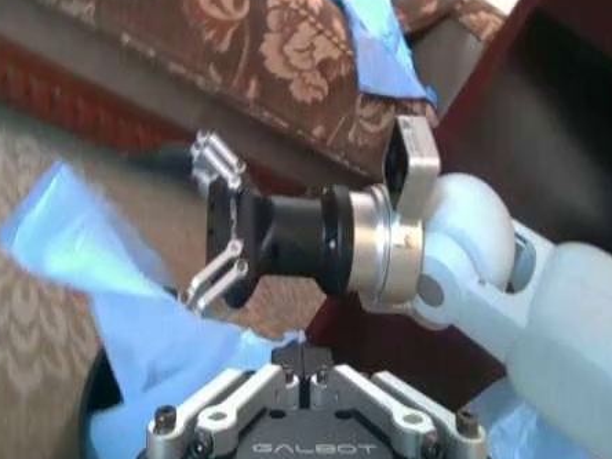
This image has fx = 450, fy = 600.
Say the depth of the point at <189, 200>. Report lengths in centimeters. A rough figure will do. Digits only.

107

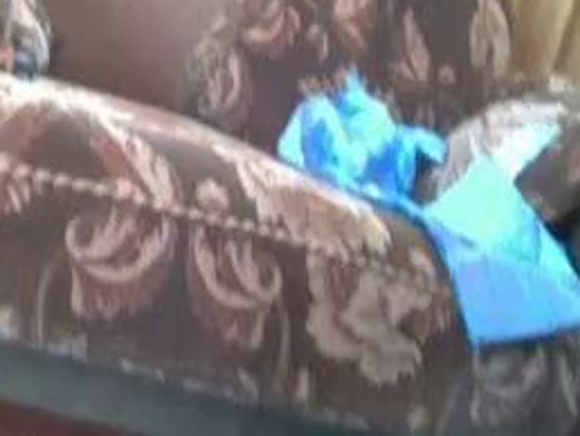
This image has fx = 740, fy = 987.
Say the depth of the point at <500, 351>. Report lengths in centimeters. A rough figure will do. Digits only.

112

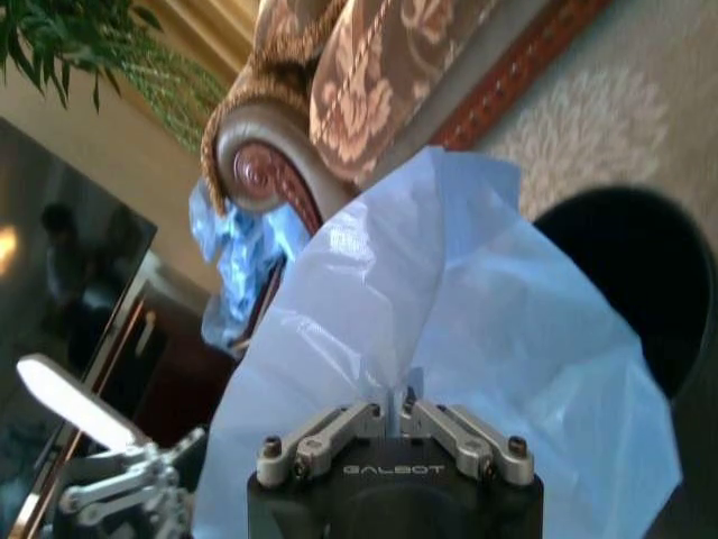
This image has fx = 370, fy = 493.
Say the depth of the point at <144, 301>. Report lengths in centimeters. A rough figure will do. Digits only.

204

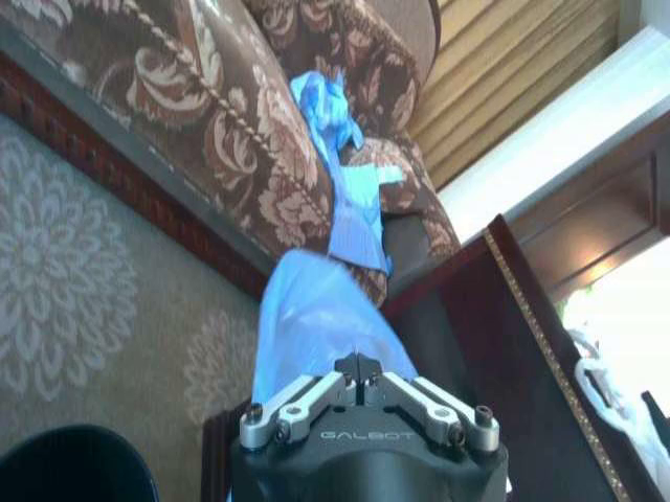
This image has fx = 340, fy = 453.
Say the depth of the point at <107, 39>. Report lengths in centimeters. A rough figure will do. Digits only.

58

